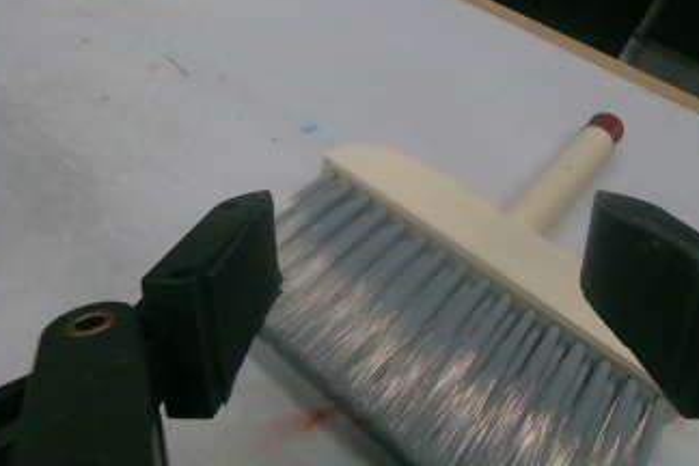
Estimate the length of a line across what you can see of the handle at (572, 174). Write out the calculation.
Physical size ≈ 2.1 cm
Edge pixels: (553, 157), (584, 185)
Size in pixels = √((584 − 553)² + (185 − 157)²) = 42 px
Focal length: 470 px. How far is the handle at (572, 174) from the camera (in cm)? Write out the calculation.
Depth = focal length × physical size ÷ size in pixels = 470 × 2.1 ÷ 42 = 23.5 cm
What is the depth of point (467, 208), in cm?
19.2
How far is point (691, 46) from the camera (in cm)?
138.9
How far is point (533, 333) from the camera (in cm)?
16.4
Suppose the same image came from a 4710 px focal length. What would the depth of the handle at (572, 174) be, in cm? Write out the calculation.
Depth = focal length × physical size ÷ size in pixels = 4710 × 2.1 ÷ 42 = 235.5 cm
